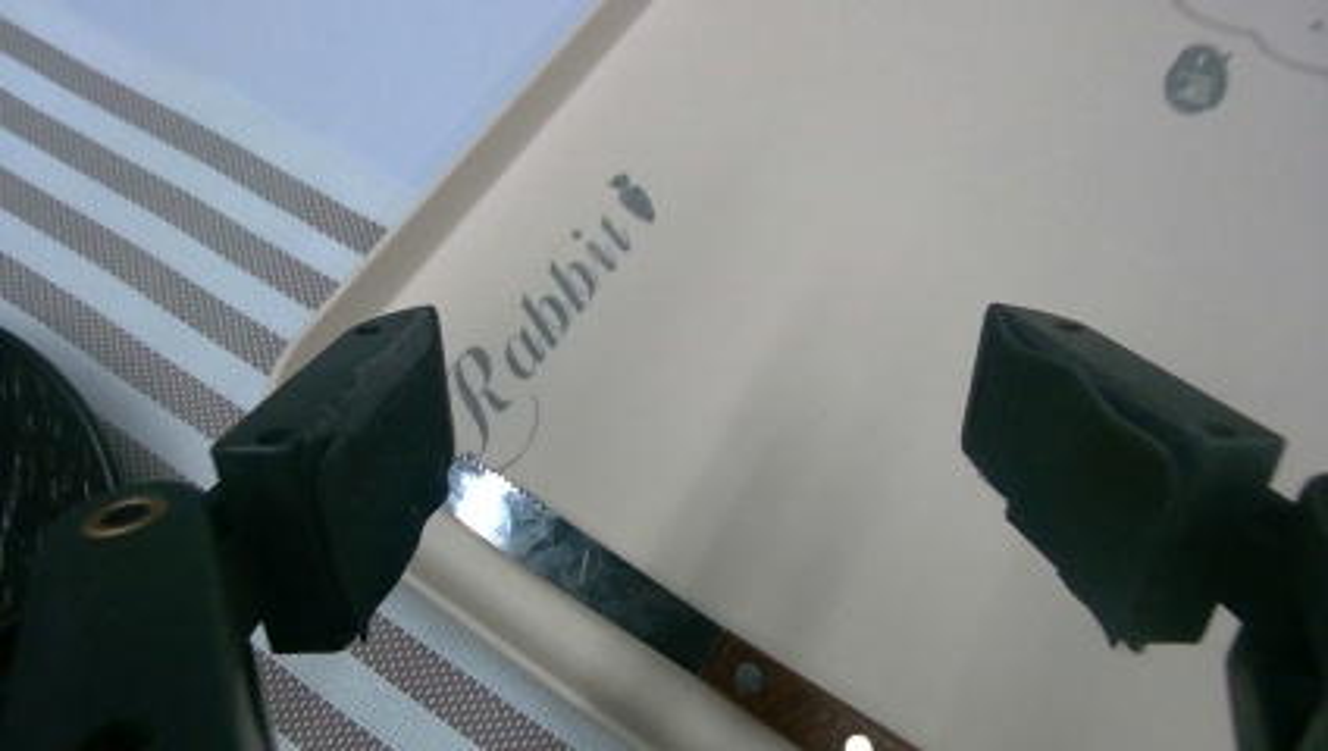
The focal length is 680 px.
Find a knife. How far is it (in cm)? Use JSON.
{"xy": [496, 508], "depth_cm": 17.3}
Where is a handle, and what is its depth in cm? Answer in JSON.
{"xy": [800, 711], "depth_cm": 15.4}
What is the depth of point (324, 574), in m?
0.070
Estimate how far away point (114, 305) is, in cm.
19.9
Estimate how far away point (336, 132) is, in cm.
22.3
